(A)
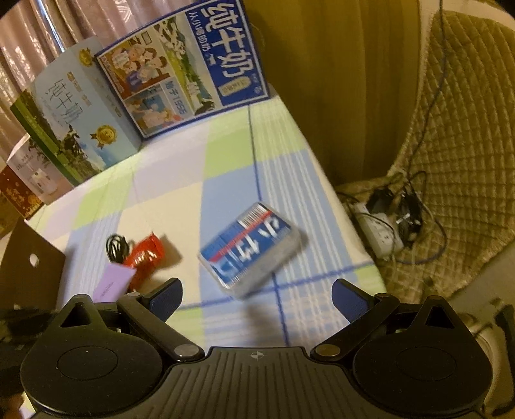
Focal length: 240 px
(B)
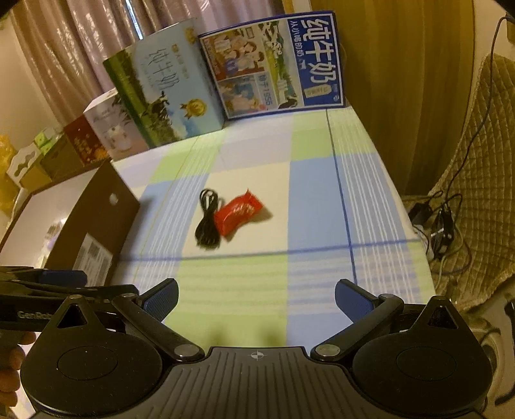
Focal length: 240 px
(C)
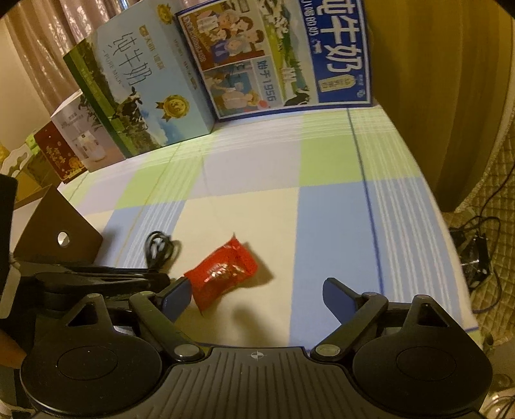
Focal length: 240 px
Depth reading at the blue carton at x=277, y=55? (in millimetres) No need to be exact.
305

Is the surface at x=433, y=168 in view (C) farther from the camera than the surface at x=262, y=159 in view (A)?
Yes

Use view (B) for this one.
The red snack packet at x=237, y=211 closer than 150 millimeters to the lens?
No

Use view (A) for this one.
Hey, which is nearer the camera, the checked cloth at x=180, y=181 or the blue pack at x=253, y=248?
blue pack

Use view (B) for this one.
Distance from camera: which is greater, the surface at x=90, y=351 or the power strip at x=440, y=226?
power strip at x=440, y=226

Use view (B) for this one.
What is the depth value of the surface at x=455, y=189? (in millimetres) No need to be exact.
564

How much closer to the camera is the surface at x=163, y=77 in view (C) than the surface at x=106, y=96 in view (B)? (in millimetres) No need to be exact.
140

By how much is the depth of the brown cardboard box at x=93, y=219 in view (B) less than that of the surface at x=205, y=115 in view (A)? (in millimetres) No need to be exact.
135

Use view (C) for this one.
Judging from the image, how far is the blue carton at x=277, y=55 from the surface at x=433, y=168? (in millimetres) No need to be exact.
537

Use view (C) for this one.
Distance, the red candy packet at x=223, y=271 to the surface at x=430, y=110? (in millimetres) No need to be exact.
573

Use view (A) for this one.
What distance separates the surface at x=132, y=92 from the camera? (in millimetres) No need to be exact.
368

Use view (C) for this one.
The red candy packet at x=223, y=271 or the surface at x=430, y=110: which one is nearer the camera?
red candy packet at x=223, y=271

